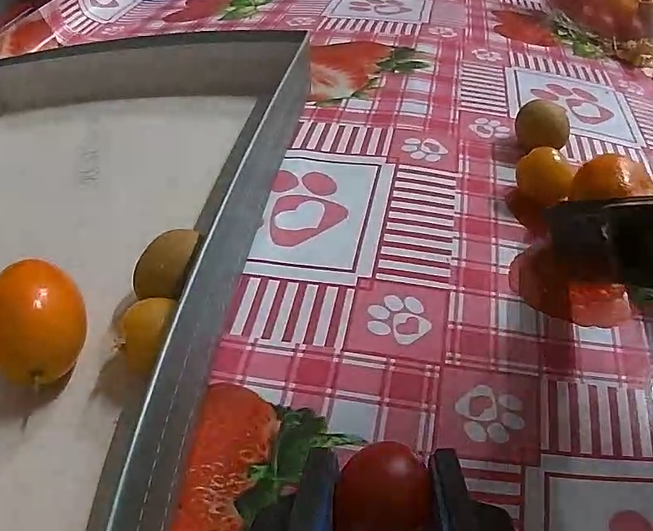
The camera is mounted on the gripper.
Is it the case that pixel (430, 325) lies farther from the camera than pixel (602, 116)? No
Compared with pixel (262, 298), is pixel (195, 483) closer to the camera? Yes
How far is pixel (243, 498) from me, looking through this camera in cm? Approximately 12.2 centimetres
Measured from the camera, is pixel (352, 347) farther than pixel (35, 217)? No
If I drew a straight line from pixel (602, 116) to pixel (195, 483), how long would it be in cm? Approximately 26.6 centimetres
